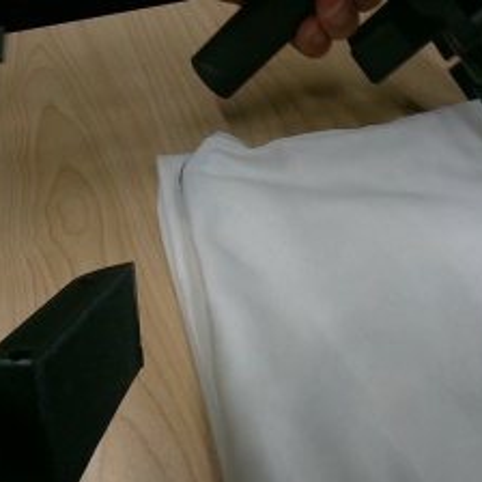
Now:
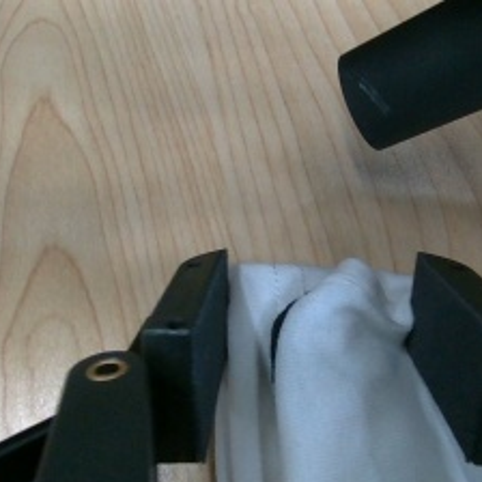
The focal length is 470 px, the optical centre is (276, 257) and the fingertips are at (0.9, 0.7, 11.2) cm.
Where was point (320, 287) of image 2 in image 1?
[199, 148]
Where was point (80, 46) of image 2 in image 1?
[67, 77]
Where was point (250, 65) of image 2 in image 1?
[170, 74]
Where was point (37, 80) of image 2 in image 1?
[44, 97]
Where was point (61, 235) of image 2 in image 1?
[69, 162]
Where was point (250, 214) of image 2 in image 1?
[174, 140]
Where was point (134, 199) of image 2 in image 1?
[108, 142]
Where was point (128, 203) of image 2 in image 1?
[105, 144]
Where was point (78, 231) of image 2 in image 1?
[78, 159]
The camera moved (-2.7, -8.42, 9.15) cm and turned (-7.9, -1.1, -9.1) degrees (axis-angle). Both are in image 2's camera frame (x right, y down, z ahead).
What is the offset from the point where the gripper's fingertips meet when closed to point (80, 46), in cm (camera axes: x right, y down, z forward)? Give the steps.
In image 1: (67, 77)
Lens distortion: small
With the camera's turn undone = (67, 77) rotated by (7.9, 1.1, 9.1) degrees = (102, -33)
Disparity in y = -33 - 46 = -79 px
Pixels from centre = -33 - 257 = -290 px
Depth = (focal length * move down - pixels from centre * move ahead) / disparity = (470 * (-8.42) - (-290) * 9.15) / (-79) = (-3957.4 - (-2653.5)) / (-79) = -1303.9 / (-79) = 16.5 cm
Right of the camera: about -7.0 cm
Down from the camera: about -7.6 cm
From the fingertips = (right, down, depth) - fingertips = (-7.0, -7.6, 16.5) - (0.9, 0.7, 11.2) = (-7.9, -8.3, 5.3) cm
Between the fingers? no
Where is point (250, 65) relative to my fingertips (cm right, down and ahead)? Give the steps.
In image 1: (170, 74)
Lens distortion: small
With the camera's turn undone = (170, 74) rotated by (7.9, 1.1, 9.1) degrees = (210, -19)
Disparity in y = -19 - 65 = -84 px
Pixels from centre = -19 - 257 = -276 px
Depth = (focal length * move down - pixels from centre * move ahead) / disparity = (470 * (-8.42) - (-276) * 9.15) / (-84) = (-3957.4 - (-2525.4)) / (-84) = -1432 / (-84) = 17.0 cm
Right of the camera = (x - centre x) * depth / focal length = (250 - 276) * 17.0 / 470 = -0.9 cm
Down from the camera = (y - centre y) * depth / focal length = (65 - 257) * 17.0 / 470 = -6.9 cm
From the fingertips = (right, down, depth) - fingertips = (-0.9, -6.9, 17.0) - (0.9, 0.7, 11.2) = (-1.8, -7.6, 5.8) cm
Between the fingers? no
